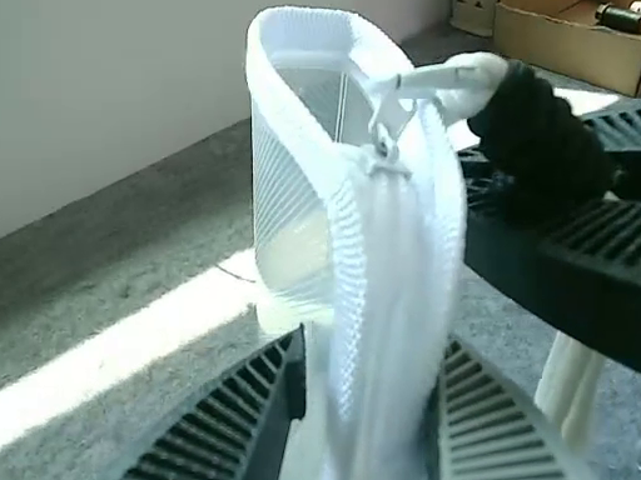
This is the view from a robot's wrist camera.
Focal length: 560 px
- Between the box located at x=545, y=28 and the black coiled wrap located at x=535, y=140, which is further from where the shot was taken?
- the box
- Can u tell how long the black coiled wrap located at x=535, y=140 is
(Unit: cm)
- 3.0 centimetres
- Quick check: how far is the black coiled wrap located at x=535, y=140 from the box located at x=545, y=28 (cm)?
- 45.5 centimetres
